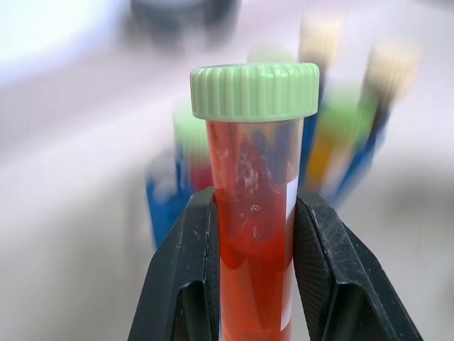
**Question:** What is the maximum extent of the green cap at (245, 92) in centimeters? Roughly is fine.
**Answer:** 3

